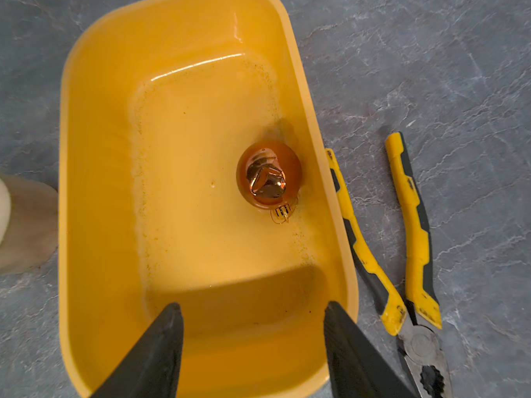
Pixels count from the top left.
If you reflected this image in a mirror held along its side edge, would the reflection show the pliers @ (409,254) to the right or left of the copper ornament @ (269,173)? Left
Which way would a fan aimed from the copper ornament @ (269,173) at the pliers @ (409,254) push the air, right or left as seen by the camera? Right
